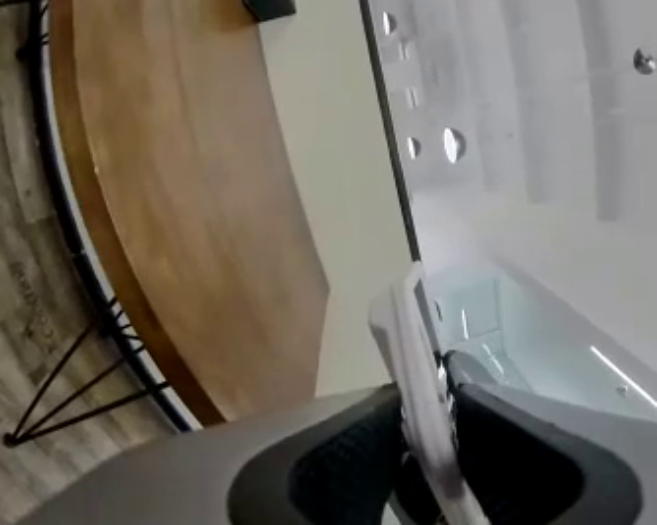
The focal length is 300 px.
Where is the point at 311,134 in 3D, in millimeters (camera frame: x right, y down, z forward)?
(-54, -315, 729)

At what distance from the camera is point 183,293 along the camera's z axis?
0.272 metres

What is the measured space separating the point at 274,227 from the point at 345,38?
50.3 centimetres

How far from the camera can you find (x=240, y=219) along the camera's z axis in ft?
1.388

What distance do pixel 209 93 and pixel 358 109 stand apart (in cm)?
42.3

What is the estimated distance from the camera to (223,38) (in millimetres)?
434

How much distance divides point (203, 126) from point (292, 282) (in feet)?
0.997

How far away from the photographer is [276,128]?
0.691 m

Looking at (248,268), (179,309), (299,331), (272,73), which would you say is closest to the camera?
(179,309)

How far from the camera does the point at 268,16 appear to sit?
0.616 meters

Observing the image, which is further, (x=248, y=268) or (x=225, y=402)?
(x=248, y=268)

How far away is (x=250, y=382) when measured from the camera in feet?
1.092

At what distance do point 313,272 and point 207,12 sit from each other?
555 mm

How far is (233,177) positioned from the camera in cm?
42.2

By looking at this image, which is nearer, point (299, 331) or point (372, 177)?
point (299, 331)

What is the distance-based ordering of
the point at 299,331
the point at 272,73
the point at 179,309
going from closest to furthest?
the point at 179,309
the point at 299,331
the point at 272,73

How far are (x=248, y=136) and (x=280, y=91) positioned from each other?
0.276 meters

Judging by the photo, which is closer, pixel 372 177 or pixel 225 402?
pixel 225 402

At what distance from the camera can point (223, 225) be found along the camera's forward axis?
0.371 metres

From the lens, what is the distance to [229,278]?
0.356 m

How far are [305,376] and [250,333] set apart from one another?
168 mm

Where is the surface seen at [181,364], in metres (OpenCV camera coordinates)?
(-0.123, 0.082, 0.249)

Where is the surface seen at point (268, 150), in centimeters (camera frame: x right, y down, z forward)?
(-12.9, -22.3, 60.8)
